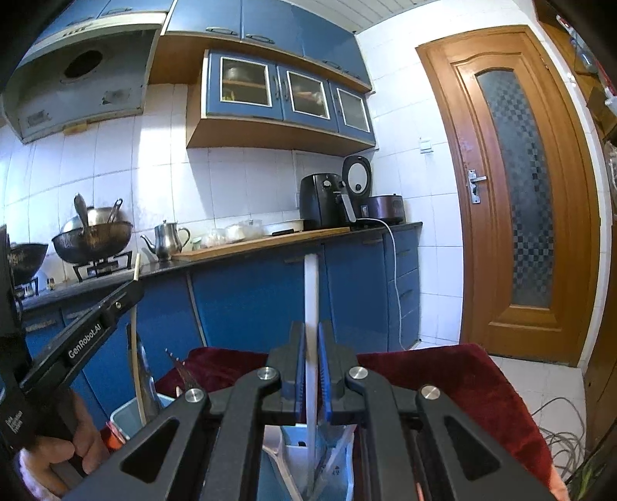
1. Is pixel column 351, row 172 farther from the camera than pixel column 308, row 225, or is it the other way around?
pixel column 351, row 172
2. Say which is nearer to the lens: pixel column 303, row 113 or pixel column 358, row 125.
pixel column 303, row 113
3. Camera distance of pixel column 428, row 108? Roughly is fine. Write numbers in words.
one hundred one centimetres
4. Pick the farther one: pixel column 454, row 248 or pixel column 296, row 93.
pixel column 454, row 248
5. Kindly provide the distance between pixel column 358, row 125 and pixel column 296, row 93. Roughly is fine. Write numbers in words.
forty-six centimetres
